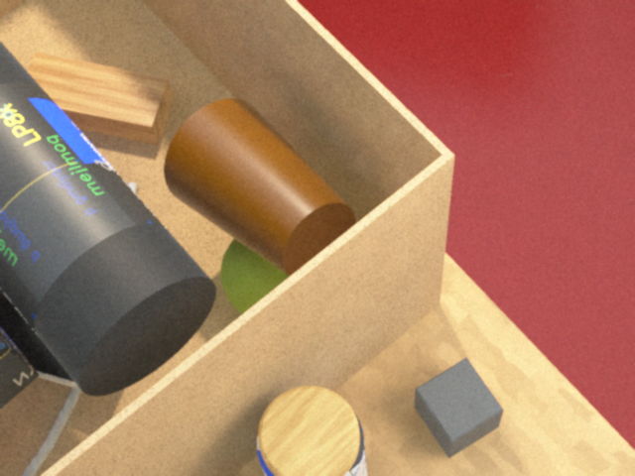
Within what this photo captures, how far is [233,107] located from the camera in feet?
2.63

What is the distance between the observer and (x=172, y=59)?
0.95m

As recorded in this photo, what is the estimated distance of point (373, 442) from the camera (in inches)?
32.69

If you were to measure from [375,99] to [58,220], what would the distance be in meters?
0.18

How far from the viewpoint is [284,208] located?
0.74 metres

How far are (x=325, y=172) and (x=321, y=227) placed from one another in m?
0.12

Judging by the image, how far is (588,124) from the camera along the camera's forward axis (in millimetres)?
1753

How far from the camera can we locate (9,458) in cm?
83.6

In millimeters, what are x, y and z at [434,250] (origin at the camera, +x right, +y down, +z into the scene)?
(70, 7, 766)

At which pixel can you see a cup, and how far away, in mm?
[254, 184], 759 mm

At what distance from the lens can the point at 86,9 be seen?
97.6cm

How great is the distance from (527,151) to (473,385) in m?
0.98

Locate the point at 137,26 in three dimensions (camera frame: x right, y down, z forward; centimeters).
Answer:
(-13.8, -16.2, 96.8)

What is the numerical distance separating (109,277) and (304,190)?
16.2 cm

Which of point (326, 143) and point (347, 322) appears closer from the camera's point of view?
point (347, 322)

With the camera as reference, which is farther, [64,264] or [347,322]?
[347,322]

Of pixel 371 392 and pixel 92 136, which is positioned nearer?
pixel 371 392

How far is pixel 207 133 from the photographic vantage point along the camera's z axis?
2.579 feet

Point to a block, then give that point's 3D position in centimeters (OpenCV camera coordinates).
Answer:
(457,408), at (8.8, 10.7, 79.3)
